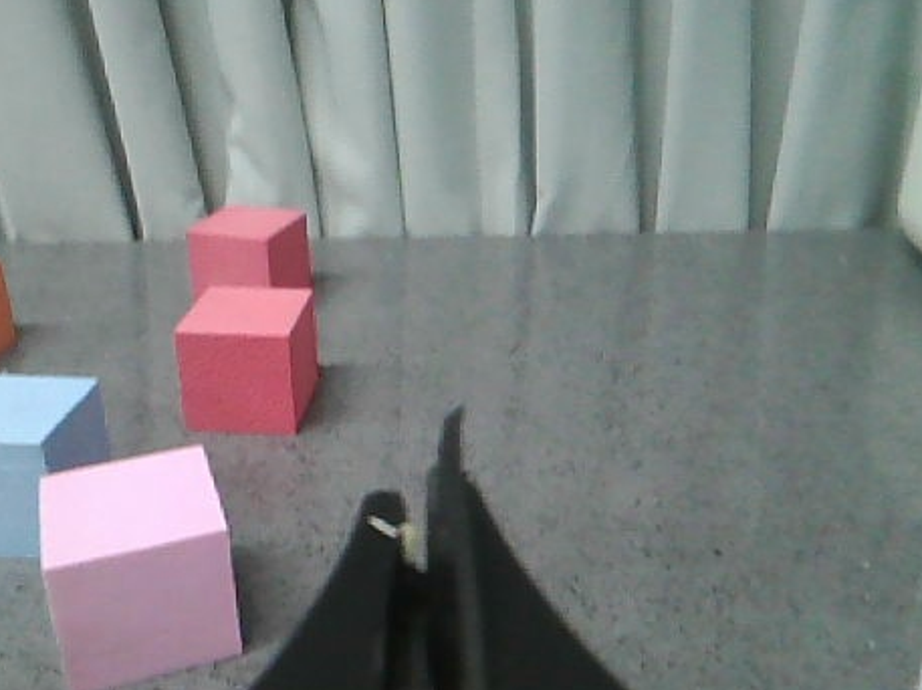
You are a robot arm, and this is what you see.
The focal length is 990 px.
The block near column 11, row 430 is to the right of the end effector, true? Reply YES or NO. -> NO.
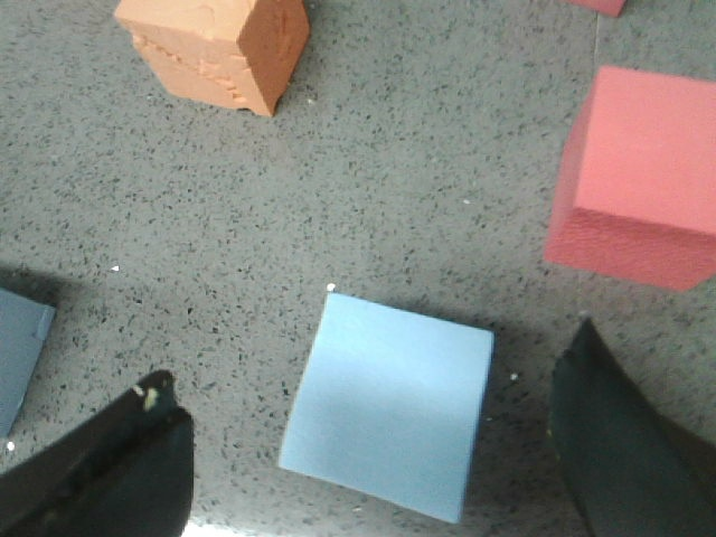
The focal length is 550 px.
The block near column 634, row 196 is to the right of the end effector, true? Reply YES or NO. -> YES.
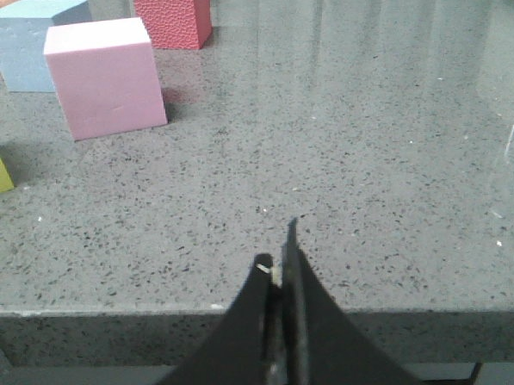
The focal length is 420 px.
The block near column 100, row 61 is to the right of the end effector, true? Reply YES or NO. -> NO.
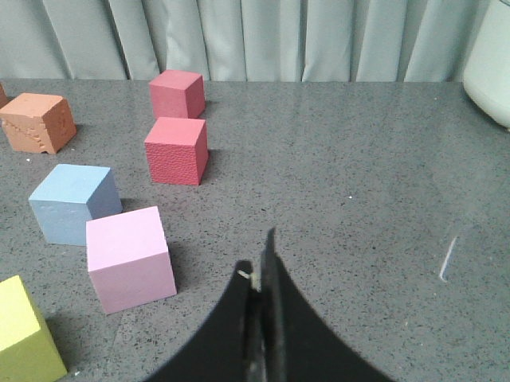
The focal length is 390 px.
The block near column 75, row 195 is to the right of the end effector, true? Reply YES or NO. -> NO.
